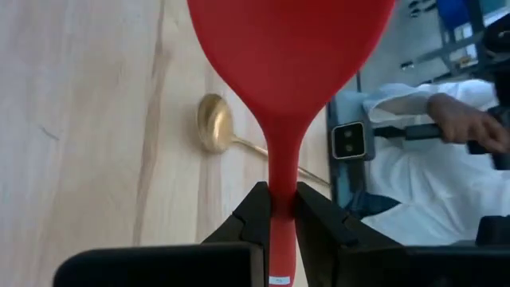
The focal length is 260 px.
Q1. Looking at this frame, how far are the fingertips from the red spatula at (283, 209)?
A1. 1.6 cm.

